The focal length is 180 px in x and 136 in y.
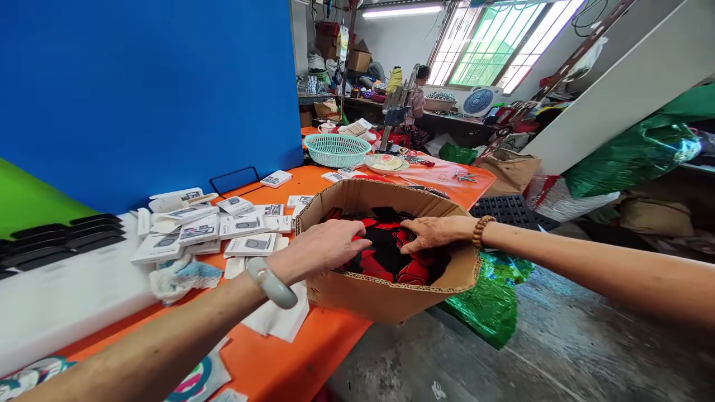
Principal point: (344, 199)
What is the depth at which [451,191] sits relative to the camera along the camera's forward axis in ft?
2.412

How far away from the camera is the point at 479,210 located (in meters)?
1.066

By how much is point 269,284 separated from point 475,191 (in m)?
0.886

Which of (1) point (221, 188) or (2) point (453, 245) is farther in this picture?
(1) point (221, 188)

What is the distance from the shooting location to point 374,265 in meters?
0.302

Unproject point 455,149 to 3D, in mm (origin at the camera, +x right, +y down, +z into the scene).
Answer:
(1027, -613, 1630)

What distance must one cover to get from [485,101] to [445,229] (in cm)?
269.0

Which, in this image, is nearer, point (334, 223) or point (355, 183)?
point (334, 223)

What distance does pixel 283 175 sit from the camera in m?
0.698

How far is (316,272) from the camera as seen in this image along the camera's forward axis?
167mm

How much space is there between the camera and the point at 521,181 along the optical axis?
1.377 m

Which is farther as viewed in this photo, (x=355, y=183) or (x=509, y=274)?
(x=509, y=274)

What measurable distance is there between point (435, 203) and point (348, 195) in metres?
0.186

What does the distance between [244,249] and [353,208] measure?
0.915 feet

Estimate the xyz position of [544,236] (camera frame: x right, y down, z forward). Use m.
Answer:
(0.210, 0.050, 0.184)

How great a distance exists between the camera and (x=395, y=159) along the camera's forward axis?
0.822 m

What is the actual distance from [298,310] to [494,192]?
5.949 feet

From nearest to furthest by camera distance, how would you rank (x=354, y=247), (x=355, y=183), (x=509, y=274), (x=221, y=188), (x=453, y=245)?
(x=354, y=247)
(x=453, y=245)
(x=355, y=183)
(x=221, y=188)
(x=509, y=274)

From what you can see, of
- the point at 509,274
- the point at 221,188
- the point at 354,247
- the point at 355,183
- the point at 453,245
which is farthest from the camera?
the point at 509,274

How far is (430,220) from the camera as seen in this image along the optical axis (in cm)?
27.7

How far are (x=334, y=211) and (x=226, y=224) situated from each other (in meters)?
0.261

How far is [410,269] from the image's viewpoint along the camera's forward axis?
0.293 metres

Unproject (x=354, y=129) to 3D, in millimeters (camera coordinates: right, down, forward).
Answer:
(57, -502, 946)
